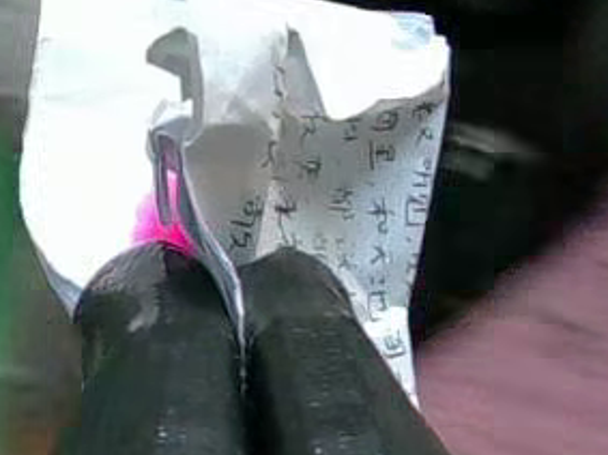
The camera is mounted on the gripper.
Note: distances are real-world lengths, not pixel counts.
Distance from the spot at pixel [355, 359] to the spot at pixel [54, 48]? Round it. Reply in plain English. It comes to 3 inches.
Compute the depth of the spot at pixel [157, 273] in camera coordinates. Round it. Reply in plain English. Its depth is about 3 inches.
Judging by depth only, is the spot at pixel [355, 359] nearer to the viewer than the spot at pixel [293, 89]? yes
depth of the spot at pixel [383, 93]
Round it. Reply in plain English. About 5 inches from the camera.
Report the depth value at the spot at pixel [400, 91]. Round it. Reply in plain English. Estimated at 5 inches.
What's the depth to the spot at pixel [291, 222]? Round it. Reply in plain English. Close to 5 inches.
